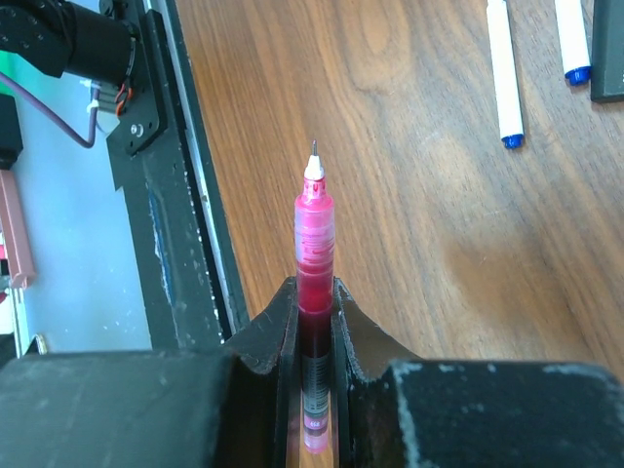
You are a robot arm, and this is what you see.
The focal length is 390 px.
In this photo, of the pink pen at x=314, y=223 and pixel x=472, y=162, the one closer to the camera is the pink pen at x=314, y=223.
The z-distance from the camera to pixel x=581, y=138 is 171 mm.
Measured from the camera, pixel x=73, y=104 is 508 mm away.
